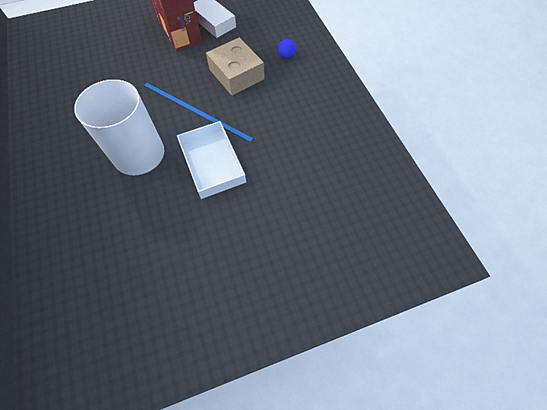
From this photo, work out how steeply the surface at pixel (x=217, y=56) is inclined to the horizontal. 0 degrees
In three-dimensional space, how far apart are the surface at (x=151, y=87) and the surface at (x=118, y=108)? 154 mm
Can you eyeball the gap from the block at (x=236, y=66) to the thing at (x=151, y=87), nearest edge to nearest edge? 75 mm
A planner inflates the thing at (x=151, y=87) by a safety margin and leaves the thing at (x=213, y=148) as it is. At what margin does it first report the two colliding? 5 mm
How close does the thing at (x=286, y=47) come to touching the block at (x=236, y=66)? 65 mm
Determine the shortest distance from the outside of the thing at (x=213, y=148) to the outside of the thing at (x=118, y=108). 34 mm
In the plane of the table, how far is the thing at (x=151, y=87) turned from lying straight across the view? 33 degrees
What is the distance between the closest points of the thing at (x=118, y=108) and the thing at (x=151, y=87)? 94 mm
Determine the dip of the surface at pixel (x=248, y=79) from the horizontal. 90 degrees
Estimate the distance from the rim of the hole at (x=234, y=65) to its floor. 4 mm
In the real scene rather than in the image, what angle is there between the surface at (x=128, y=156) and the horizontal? 90 degrees
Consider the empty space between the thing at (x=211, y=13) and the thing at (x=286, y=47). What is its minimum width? 147 mm
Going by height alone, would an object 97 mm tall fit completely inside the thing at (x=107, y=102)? yes
